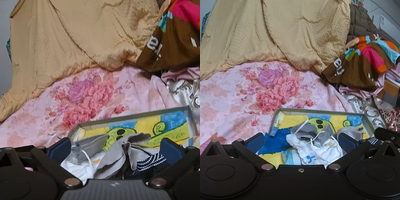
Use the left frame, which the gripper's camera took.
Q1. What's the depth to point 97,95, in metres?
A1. approx. 0.627 metres

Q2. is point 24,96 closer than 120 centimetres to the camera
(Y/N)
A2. Y

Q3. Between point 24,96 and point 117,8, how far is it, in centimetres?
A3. approx. 77.8 centimetres

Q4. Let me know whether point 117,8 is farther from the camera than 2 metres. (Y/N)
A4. N

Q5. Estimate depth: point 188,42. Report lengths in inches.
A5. approx. 14.3 inches

